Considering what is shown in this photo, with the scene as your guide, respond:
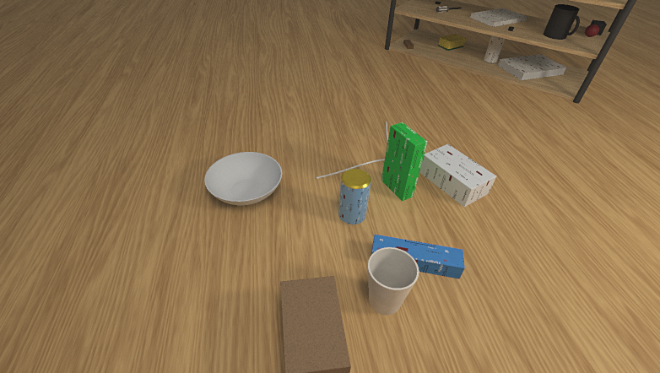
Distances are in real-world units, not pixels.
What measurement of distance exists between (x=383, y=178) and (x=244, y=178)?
0.368 metres

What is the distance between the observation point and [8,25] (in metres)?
1.728

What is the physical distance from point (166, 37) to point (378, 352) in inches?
66.06

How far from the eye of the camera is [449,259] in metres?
0.726

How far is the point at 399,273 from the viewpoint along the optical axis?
2.225ft

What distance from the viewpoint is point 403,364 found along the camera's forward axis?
0.607 metres

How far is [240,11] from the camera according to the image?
198.9 cm

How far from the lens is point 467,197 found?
0.872 meters

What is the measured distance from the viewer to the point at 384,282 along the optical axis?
0.706 metres

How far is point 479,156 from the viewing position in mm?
1053

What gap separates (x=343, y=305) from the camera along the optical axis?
0.685 metres

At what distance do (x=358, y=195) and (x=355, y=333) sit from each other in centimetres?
27.7

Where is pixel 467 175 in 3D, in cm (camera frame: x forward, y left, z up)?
(88.9, -34.1, 2.6)

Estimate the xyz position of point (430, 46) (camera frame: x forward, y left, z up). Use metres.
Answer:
(1.639, -0.457, 0.638)

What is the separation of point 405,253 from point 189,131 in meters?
0.789

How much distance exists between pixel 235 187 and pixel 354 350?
495mm

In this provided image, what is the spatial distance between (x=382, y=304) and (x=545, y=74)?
1.276m

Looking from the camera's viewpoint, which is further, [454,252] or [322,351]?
[454,252]

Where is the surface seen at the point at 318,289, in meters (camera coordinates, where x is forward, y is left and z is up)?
(0.618, 0.020, -0.180)
